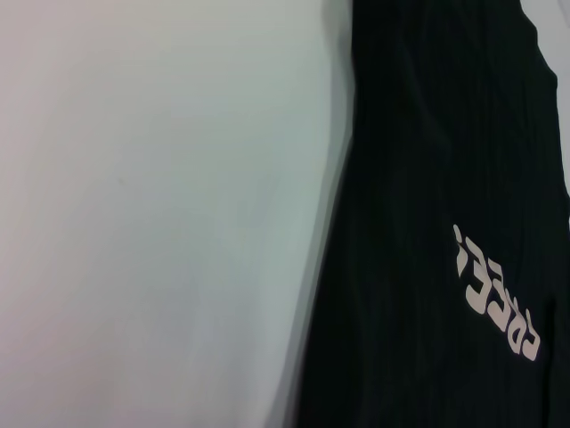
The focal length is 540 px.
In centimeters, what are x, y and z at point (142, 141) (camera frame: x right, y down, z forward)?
(-4.6, -2.5, 18.2)

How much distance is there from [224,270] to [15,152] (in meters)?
0.082

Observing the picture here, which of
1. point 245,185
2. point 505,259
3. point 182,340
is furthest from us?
point 505,259

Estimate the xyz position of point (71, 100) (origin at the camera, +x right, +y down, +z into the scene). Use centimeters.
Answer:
(-6.2, -3.5, 16.3)

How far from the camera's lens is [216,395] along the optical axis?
0.604 feet

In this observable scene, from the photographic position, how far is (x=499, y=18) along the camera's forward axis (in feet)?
1.986

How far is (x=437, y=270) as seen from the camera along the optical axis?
33.8 centimetres

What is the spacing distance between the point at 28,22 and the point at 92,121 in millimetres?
32

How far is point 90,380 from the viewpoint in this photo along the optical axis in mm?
150

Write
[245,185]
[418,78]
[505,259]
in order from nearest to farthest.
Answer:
[245,185] < [418,78] < [505,259]

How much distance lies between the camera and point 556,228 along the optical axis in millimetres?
625

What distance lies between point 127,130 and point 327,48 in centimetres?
15.5

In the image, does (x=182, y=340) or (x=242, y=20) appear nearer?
(x=182, y=340)

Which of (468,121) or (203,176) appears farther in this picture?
(468,121)

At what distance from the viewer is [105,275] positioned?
6.29 inches

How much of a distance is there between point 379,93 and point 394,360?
5.69 inches

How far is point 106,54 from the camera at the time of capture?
177mm

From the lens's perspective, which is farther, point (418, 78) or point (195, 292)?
point (418, 78)

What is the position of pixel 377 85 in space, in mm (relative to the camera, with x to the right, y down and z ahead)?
(55, -74, 306)

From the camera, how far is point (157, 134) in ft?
0.614

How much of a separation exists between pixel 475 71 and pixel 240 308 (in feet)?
1.311

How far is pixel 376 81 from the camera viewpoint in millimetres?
306

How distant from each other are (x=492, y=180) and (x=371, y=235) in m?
0.258
